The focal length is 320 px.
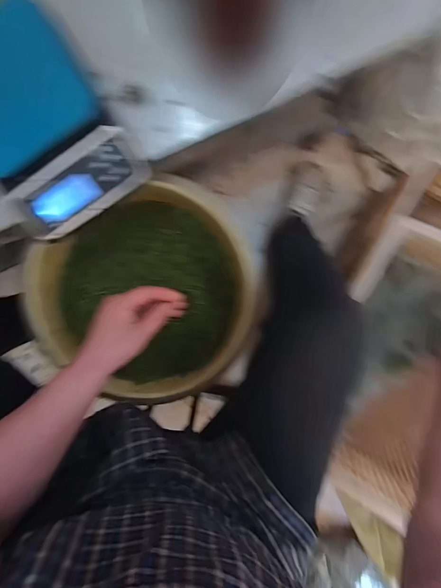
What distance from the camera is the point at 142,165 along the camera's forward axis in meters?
0.357

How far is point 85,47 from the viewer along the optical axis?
42.4 cm

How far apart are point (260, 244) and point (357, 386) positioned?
432mm

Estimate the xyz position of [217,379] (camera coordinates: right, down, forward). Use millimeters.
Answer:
(-4, 140, 522)

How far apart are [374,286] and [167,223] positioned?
393 mm

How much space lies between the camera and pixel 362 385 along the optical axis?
57.5 centimetres

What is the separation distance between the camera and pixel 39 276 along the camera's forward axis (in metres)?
0.505

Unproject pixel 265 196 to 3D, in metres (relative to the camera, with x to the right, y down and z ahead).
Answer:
(0.114, -0.250, 0.814)

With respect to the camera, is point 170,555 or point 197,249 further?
point 197,249

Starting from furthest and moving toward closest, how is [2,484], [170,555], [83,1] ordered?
[83,1] > [2,484] > [170,555]

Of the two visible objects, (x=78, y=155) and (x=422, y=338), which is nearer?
(x=78, y=155)

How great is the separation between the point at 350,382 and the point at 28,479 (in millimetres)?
503

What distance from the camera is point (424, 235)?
547 mm

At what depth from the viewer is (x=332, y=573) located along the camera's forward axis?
0.868 m

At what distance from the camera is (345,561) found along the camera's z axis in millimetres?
849

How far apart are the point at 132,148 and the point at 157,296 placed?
171mm

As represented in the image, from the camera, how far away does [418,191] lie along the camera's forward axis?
55.0 cm

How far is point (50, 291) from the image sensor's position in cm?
52.2

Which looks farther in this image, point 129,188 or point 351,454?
point 351,454

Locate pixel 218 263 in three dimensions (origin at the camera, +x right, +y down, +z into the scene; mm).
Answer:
(-4, -53, 561)

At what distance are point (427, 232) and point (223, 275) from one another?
35.7 centimetres

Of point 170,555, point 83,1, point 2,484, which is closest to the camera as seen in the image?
point 170,555

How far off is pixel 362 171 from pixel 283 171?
0.195 meters
